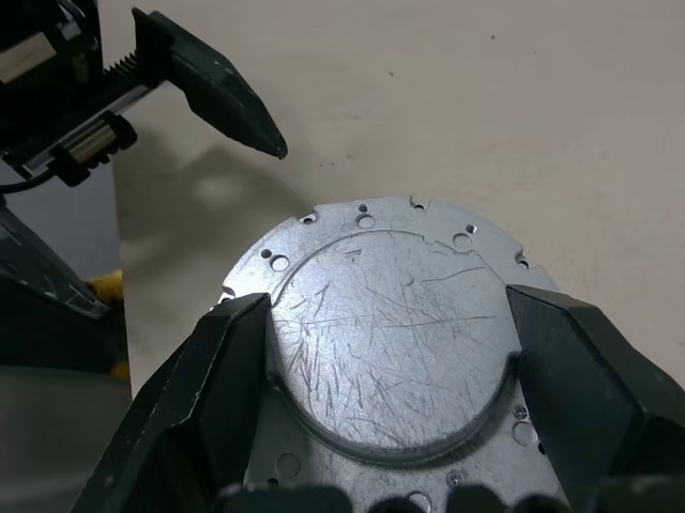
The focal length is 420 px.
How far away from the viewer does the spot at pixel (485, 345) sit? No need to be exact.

9 centimetres

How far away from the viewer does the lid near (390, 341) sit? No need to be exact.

10 centimetres

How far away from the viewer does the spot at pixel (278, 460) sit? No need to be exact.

9 centimetres

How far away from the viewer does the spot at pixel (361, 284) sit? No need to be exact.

10 centimetres

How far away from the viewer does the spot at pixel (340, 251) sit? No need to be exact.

11 centimetres

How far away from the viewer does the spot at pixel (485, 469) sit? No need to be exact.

8 centimetres

